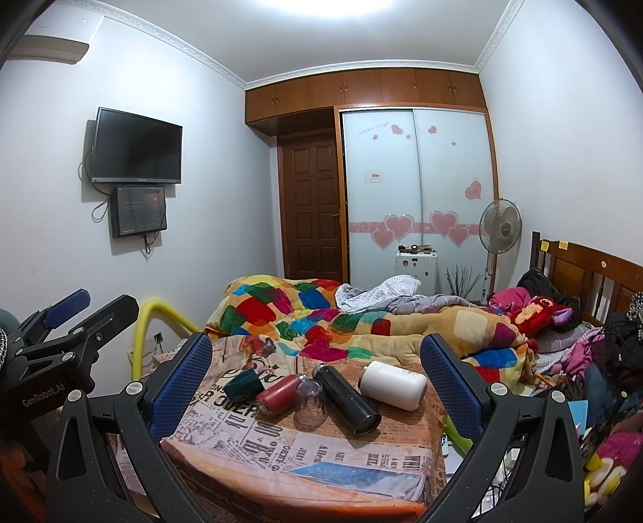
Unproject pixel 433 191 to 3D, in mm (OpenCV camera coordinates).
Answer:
(1113, -695, 2044)

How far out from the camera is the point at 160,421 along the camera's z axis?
6.2cm

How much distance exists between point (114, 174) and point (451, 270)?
271.8 cm

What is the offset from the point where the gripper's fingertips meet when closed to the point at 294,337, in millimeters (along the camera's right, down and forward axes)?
(-84, 265, 900)

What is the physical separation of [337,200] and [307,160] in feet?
2.129

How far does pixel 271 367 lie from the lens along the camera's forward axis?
2.395 feet

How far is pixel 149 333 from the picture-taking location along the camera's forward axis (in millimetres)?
1330

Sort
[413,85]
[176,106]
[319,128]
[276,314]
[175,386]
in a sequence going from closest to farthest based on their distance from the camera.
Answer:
[175,386] < [276,314] < [176,106] < [413,85] < [319,128]

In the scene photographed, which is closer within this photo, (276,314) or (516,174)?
(276,314)

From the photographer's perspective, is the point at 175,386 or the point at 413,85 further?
the point at 413,85

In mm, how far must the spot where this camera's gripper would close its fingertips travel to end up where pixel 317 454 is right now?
391

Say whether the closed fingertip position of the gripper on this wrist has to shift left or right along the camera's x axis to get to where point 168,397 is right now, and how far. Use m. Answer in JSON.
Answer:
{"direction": "left", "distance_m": 0.054}

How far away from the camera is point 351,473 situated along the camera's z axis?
0.314 meters

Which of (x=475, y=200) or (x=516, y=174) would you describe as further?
(x=475, y=200)

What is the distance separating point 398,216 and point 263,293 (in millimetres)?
1580

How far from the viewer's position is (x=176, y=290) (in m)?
1.594

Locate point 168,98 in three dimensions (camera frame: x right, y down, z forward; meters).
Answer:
(-1.080, -1.248, 1.296)

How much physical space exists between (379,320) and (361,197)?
1574mm

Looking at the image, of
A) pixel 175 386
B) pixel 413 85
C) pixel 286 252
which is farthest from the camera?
pixel 286 252

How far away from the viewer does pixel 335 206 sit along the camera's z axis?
9.648ft

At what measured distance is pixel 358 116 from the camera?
209.6cm

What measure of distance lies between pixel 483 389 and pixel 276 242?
10.744ft

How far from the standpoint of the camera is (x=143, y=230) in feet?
4.028

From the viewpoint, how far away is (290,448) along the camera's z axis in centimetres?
38.2

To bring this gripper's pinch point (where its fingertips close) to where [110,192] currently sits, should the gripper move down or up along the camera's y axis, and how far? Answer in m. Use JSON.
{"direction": "up", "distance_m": 0.455}

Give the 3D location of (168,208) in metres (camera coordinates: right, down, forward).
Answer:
(-1.023, -0.406, 1.506)

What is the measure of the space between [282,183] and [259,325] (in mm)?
2485
